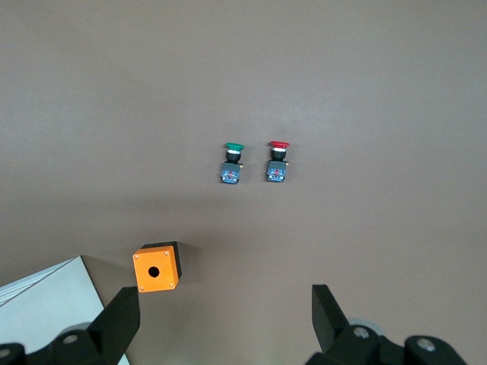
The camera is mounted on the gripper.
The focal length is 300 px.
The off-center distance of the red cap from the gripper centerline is eight centimetres to the right.
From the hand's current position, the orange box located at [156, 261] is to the left.
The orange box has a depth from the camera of fifty-six centimetres.
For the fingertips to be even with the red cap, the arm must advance forty-two centimetres.
